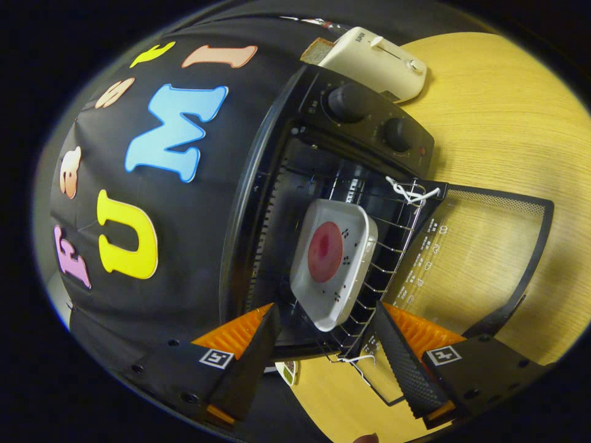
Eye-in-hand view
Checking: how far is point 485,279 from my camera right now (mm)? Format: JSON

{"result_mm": 104}

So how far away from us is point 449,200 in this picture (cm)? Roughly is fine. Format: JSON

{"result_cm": 16}

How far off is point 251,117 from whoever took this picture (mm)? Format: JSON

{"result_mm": 550}

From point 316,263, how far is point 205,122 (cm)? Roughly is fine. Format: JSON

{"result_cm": 59}

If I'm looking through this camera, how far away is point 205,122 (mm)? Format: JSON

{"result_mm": 505}

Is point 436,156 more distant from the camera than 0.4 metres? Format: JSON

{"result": false}

